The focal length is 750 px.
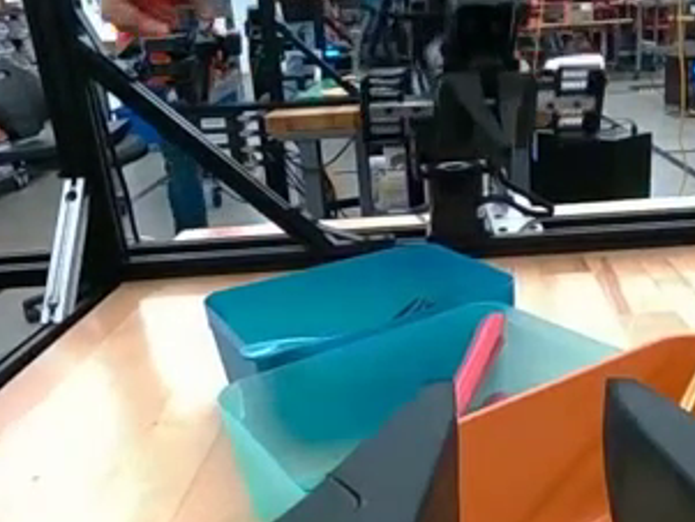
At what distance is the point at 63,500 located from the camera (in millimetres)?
431

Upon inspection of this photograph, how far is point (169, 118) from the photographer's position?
2.455 ft

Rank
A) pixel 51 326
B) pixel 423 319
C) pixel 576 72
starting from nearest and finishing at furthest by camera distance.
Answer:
pixel 423 319 < pixel 576 72 < pixel 51 326

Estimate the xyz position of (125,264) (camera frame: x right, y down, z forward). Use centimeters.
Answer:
(-22.4, 0.5, 80.9)

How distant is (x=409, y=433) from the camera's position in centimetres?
8.4

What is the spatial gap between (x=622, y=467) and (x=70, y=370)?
57.1cm

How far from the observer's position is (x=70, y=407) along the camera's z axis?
21.25 inches

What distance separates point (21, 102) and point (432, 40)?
2.914 m

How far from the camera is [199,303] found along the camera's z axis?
0.710 meters

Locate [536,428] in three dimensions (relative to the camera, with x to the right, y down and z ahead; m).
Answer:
(0.081, 0.071, 0.308)

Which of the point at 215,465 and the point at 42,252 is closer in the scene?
the point at 215,465

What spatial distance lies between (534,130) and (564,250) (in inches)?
8.78

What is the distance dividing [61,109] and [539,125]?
464 millimetres

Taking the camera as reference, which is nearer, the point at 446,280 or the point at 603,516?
the point at 603,516

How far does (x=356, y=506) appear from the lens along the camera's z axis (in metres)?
0.067

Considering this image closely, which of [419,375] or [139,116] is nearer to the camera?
[419,375]

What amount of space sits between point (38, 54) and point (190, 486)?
19.35 inches

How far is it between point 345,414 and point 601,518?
0.517ft

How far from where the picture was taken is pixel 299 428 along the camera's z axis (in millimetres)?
419

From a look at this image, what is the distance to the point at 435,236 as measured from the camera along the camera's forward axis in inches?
29.87

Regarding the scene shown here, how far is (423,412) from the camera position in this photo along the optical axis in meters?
0.090

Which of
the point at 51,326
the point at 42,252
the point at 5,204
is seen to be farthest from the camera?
the point at 5,204

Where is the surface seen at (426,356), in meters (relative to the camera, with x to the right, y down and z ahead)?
(0.048, 0.058, 0.446)
